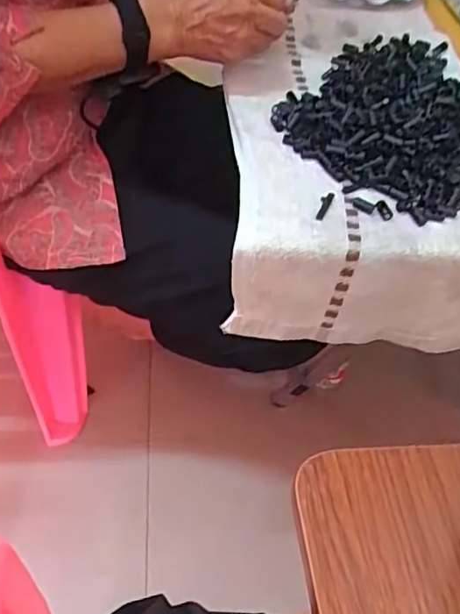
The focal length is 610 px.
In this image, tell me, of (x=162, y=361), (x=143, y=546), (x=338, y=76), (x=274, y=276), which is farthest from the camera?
(x=162, y=361)

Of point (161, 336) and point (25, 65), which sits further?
point (161, 336)

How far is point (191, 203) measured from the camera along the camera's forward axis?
671 mm

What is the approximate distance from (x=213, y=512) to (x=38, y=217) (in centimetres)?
46.9

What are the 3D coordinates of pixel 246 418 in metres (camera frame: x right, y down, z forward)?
(0.027, 0.182, 0.972)

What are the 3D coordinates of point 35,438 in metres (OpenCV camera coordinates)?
(-0.287, 0.193, 0.872)

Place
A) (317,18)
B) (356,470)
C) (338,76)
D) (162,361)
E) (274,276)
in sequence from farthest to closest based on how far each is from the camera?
(162,361) → (317,18) → (338,76) → (274,276) → (356,470)

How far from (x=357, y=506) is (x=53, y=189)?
455 millimetres

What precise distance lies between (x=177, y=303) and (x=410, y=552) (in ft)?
1.288

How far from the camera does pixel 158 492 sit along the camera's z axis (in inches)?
33.27

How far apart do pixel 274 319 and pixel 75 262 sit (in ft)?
0.716

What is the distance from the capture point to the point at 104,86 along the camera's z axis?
2.000 feet

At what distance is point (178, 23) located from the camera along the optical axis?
576mm

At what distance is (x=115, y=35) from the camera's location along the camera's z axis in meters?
0.567

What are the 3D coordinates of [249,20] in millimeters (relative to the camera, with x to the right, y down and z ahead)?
(17, -258, 577)

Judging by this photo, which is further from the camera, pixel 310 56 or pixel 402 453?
pixel 310 56

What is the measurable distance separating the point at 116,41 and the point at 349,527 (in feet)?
1.545

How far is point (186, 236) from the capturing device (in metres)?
0.642

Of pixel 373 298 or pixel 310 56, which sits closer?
pixel 373 298

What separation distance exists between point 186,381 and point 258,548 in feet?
0.965

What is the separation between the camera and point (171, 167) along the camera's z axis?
0.698 metres

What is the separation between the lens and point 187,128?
2.254ft

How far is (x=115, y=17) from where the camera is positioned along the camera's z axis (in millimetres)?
552
